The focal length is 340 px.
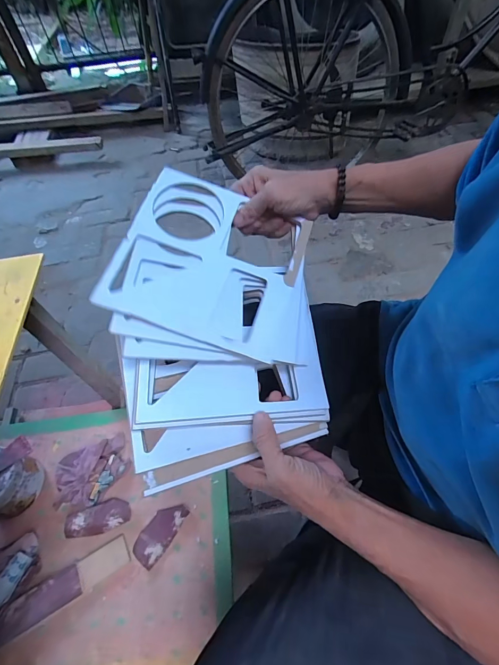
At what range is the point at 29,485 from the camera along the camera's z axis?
23.87 inches

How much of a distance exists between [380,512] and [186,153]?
1.850 m

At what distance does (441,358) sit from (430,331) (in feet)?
0.095

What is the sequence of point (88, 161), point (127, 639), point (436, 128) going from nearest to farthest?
point (127, 639) → point (436, 128) → point (88, 161)

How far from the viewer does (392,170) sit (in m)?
0.406

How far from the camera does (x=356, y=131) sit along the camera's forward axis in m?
1.323

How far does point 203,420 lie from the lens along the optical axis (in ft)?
1.175

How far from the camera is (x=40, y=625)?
52.0 centimetres

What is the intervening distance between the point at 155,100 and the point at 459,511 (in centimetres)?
230.9

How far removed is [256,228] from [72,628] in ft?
2.094

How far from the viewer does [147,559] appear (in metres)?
0.551

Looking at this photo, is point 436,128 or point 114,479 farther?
point 436,128

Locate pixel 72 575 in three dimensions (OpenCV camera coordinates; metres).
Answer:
(-0.275, 0.376, 0.543)

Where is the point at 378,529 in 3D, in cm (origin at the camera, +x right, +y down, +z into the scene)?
(11.7, 17.8, 31.4)

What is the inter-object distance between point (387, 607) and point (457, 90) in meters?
1.710

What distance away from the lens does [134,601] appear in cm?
53.0

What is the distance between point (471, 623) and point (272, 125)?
5.180 feet

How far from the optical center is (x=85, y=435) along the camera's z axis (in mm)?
693

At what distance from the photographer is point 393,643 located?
0.290m

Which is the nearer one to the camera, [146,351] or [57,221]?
[146,351]

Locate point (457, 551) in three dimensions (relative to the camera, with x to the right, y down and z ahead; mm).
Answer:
(181, 189, 301)

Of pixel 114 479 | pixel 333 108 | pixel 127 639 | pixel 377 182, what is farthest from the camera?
pixel 333 108
